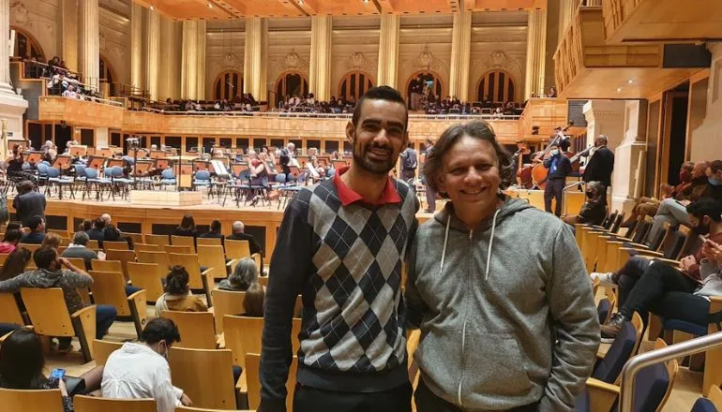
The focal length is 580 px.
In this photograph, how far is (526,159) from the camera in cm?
1980

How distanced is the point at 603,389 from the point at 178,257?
4671mm

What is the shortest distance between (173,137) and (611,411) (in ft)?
81.4

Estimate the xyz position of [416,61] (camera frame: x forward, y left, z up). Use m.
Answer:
(26.50, -2.55, 6.61)

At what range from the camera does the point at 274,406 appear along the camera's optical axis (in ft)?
5.10

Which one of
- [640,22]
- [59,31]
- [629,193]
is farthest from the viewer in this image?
[59,31]

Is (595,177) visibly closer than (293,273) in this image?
No

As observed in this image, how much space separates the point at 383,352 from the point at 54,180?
12.4m

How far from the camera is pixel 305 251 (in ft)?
5.24

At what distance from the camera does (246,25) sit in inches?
1088

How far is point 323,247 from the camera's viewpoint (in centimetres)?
159

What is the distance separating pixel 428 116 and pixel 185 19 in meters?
13.6

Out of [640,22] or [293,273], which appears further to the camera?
[640,22]

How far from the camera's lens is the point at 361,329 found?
157cm

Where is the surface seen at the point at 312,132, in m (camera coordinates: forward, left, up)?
(22.91, 1.91, 2.90)

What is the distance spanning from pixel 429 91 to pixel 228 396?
80.0ft

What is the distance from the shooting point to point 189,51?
27844 millimetres

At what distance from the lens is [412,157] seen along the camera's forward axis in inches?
443

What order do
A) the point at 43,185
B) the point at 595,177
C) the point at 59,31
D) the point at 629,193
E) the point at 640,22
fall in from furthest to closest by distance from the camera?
the point at 59,31 > the point at 43,185 > the point at 629,193 > the point at 595,177 > the point at 640,22

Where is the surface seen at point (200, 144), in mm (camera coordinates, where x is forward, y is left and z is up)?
(24312, 6735, 2572)

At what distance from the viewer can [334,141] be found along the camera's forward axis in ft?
78.0

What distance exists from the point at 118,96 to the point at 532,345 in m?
24.9

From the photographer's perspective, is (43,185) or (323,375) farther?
(43,185)
